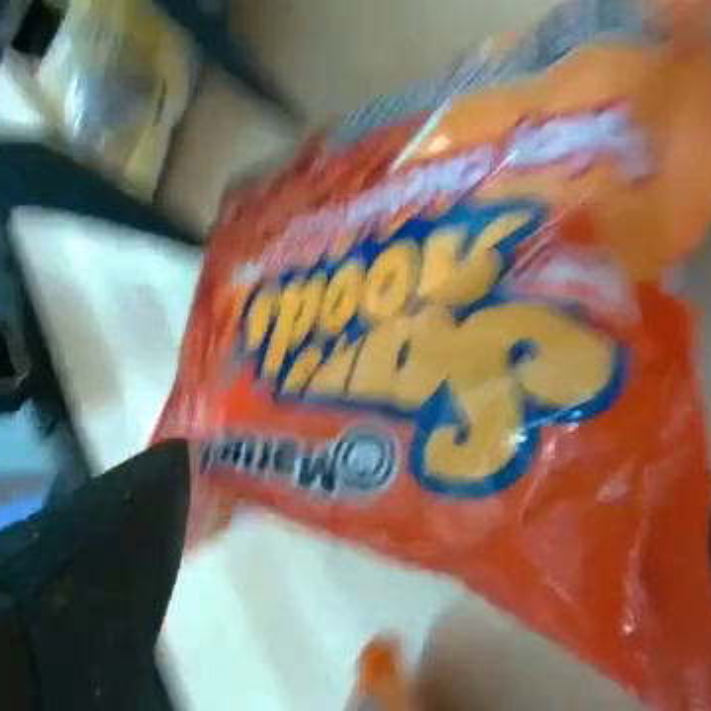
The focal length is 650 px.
how far should the hand go to the side and up or down to be in front of the red Maruchan packet at [433, 397]
Roughly is fine.
right 1 cm, up 2 cm
